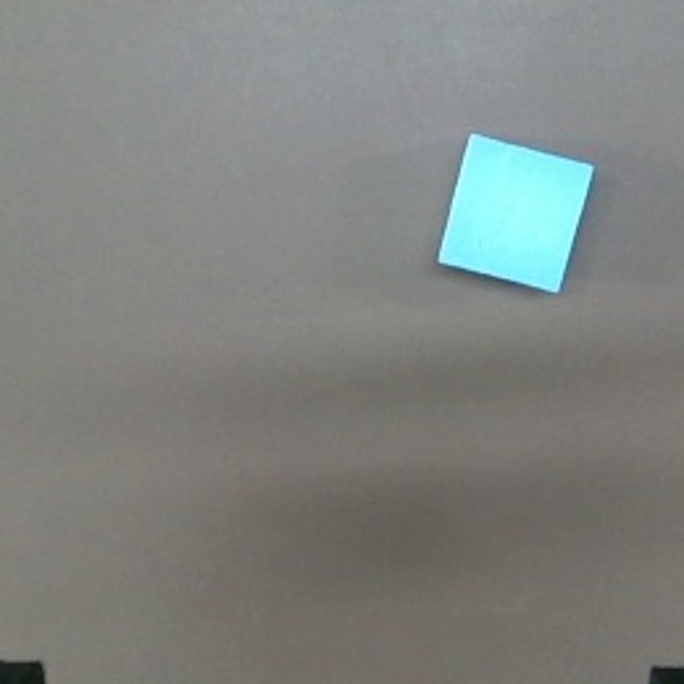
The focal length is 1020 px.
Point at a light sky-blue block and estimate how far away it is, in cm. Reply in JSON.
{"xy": [516, 209], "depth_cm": 49.4}
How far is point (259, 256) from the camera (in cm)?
53.6
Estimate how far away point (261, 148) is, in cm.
52.6
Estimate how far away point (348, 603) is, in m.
0.568
